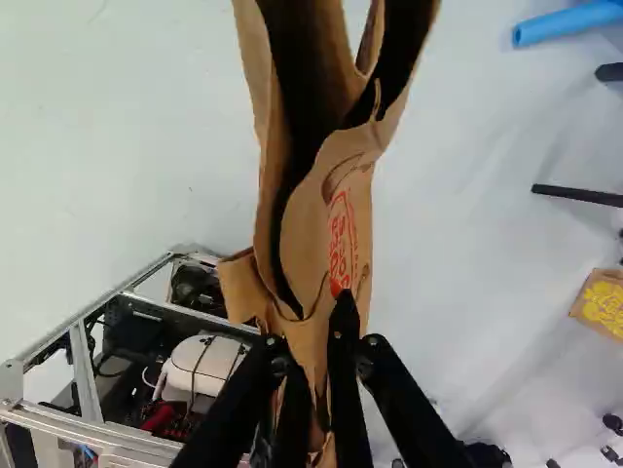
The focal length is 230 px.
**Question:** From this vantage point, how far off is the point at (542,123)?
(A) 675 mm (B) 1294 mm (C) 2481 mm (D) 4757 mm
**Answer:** (A)

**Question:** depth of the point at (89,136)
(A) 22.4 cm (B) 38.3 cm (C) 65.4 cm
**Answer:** (C)

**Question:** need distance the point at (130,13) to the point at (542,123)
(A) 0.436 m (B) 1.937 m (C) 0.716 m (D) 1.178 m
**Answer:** (D)

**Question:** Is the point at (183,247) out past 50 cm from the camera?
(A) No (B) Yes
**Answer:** (B)

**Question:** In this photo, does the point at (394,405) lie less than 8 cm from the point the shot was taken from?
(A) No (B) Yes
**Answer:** (A)

